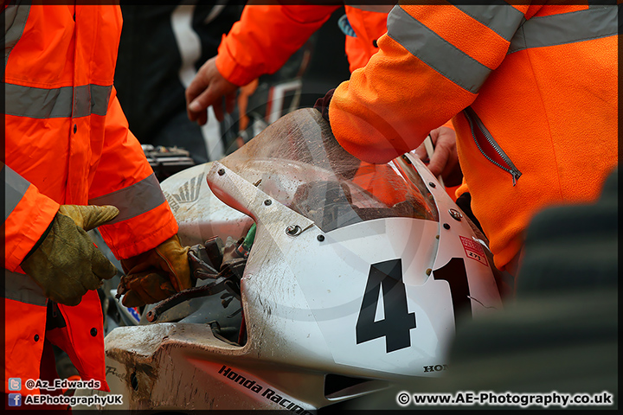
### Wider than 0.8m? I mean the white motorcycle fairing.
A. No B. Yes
A

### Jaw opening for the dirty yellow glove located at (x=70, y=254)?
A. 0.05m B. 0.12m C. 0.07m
B

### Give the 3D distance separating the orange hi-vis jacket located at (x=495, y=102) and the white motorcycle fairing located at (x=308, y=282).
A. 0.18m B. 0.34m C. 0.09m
B

